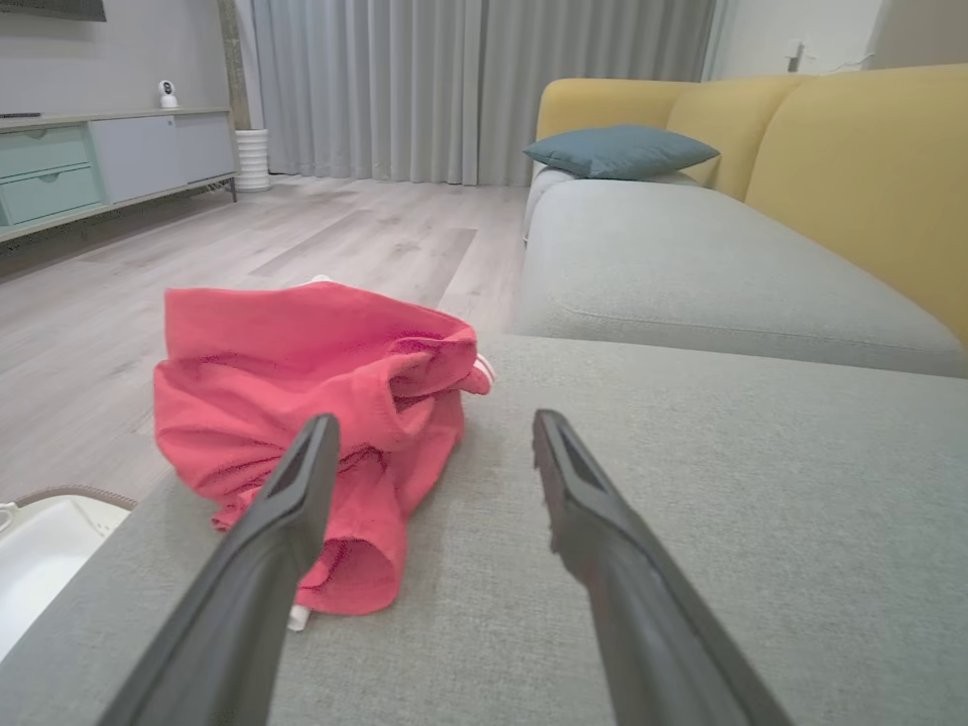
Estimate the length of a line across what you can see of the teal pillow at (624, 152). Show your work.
Physical span ≈ 65.0 cm
Edge pixels: (525, 152), (718, 152)
Apparent span = 718 − 525 = 193 px
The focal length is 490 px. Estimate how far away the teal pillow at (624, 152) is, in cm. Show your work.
Distance = focal length × physical span ÷ apparent span = 490 × 65.0 ÷ 193 = 165.0 cm
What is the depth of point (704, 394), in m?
0.38
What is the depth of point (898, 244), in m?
0.79
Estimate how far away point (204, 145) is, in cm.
256.4
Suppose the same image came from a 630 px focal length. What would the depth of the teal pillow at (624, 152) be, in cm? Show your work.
Distance = focal length × physical span ÷ apparent span = 630 × 65.0 ÷ 193 = 212.2 cm
